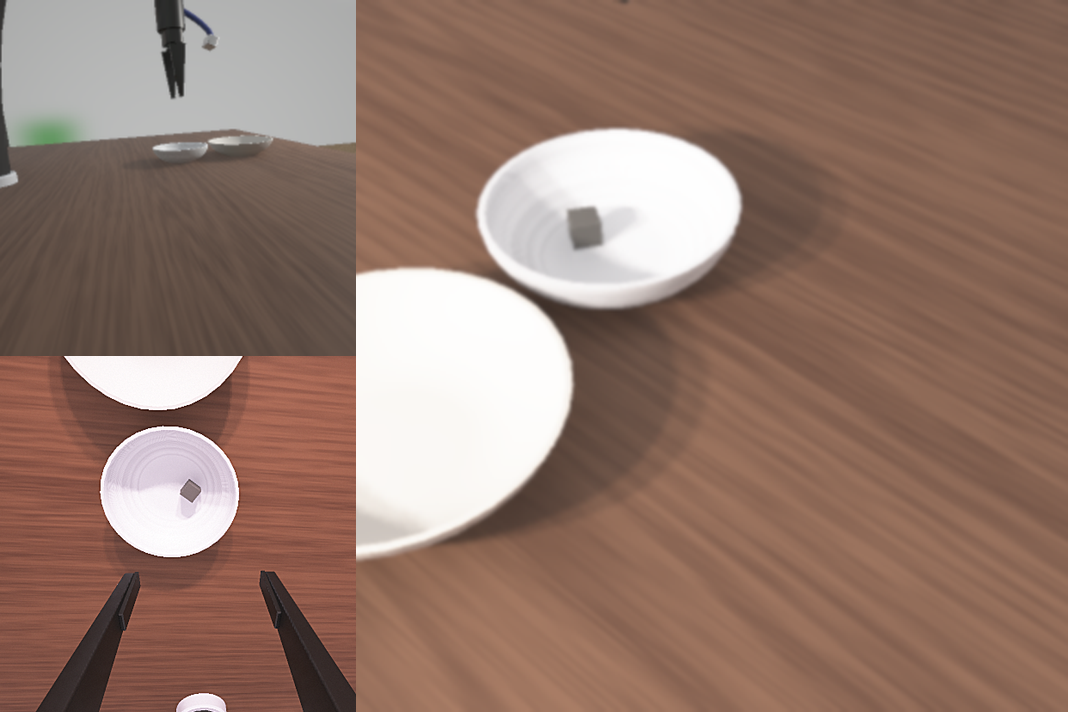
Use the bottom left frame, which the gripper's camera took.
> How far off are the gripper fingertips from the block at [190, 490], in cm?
13.4 cm.
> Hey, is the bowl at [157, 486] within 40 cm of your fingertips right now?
Yes.
